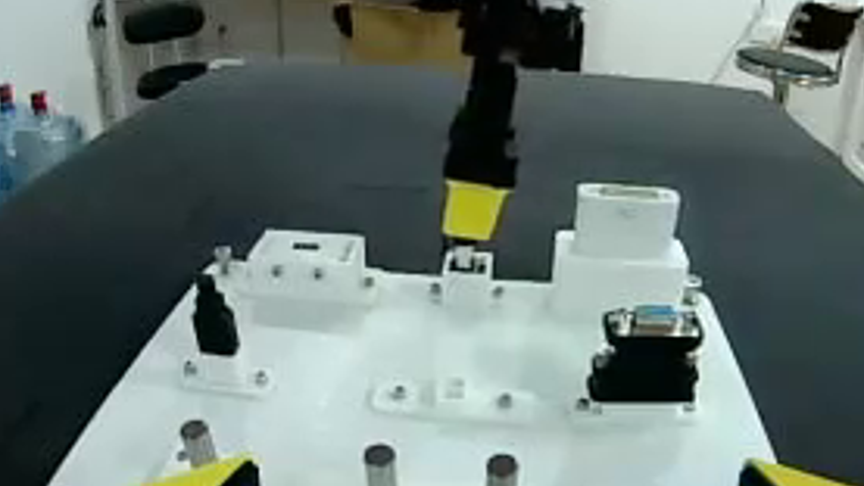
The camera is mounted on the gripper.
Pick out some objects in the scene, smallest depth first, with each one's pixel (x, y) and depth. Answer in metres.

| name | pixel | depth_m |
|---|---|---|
| black connector | [650, 356] | 0.222 |
| black connector | [213, 319] | 0.227 |
| white connector block | [622, 250] | 0.285 |
| black office chair | [815, 35] | 1.919 |
| black office chair | [173, 23] | 2.062 |

